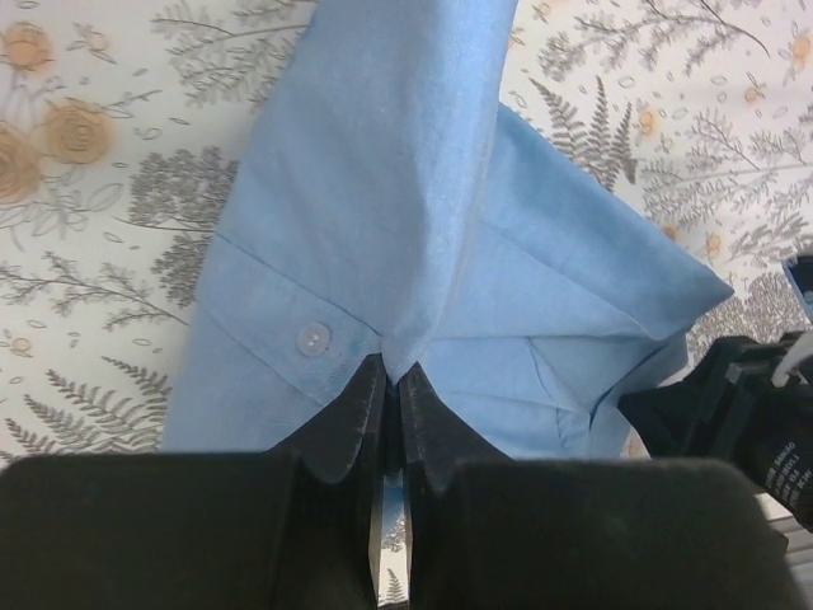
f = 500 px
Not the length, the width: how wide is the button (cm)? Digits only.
1.5
